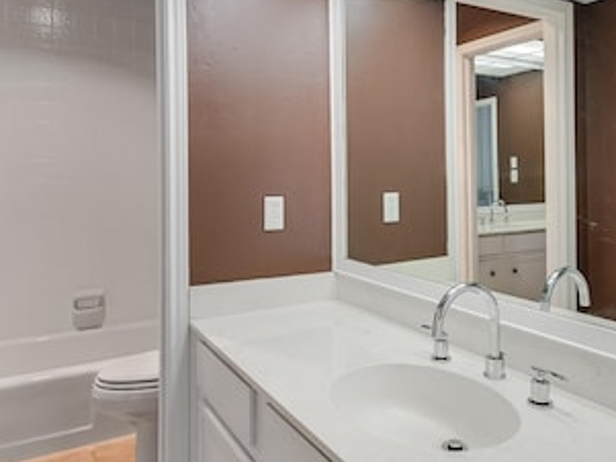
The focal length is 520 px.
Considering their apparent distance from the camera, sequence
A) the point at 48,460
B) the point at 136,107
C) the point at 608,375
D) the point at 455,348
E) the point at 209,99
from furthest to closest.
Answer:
the point at 136,107 → the point at 48,460 → the point at 209,99 → the point at 455,348 → the point at 608,375

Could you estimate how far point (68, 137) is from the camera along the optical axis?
9.67ft

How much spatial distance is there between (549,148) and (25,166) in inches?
104

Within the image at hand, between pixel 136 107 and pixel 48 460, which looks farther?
pixel 136 107

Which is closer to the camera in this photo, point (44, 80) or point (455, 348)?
point (455, 348)

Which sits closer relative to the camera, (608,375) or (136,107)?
(608,375)

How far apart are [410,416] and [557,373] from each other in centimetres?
37

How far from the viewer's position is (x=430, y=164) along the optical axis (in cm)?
176

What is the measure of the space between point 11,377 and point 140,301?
71cm

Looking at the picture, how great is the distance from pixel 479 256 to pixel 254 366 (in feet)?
2.31

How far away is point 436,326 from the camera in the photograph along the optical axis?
1283 millimetres

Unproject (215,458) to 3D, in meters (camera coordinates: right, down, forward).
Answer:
(-0.26, 0.65, 1.61)

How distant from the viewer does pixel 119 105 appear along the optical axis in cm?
305

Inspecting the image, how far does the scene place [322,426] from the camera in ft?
3.36

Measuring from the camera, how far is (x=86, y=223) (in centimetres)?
304

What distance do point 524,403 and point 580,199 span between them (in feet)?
1.56

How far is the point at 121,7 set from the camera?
2.99m

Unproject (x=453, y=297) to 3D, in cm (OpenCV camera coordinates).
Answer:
(34, 15, 120)

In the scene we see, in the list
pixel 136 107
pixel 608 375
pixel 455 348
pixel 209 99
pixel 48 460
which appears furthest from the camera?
pixel 136 107

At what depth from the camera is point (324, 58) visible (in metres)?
1.96

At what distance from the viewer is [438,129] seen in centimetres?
170

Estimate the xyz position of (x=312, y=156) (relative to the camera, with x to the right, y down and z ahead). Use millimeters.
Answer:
(24, -294, 1968)

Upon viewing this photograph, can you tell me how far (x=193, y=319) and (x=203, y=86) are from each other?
0.79m
